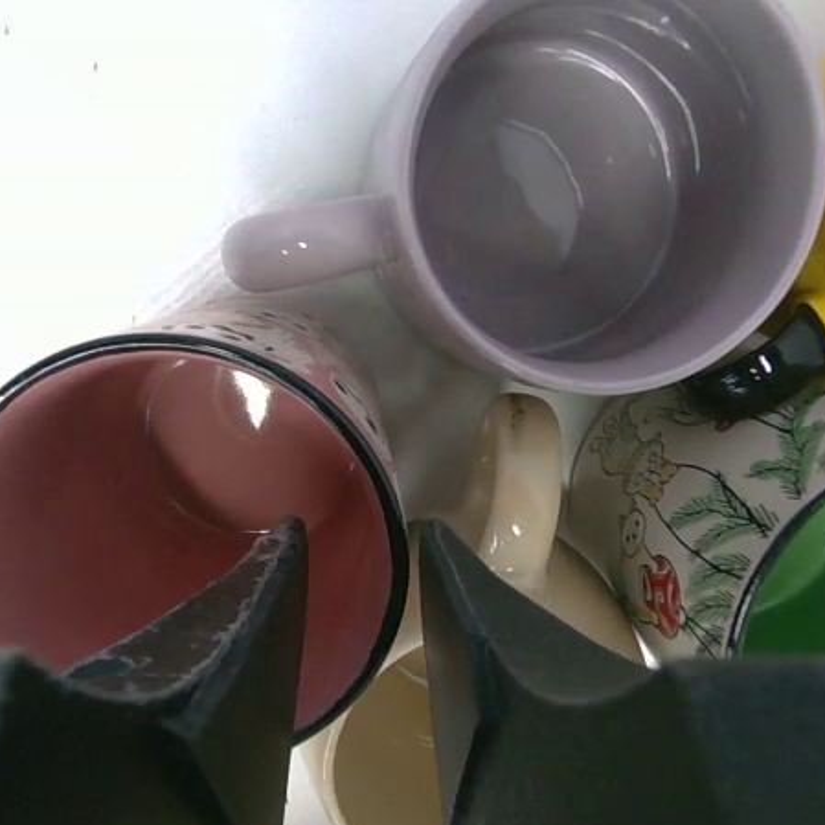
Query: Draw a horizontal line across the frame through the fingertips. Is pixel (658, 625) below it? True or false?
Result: True.
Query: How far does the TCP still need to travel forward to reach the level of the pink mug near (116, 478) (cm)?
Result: 4.2 cm.
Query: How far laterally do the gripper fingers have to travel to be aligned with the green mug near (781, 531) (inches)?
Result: 3.3 in to the right, approximately.
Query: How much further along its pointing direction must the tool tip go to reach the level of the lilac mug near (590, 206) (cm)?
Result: 12.2 cm in the pointing direction.
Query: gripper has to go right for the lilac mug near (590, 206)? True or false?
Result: true
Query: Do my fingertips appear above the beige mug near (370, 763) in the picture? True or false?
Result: True.
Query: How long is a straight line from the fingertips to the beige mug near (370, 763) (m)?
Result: roughly 0.086 m
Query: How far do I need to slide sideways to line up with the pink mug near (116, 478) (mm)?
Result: That's 72 mm to the left.
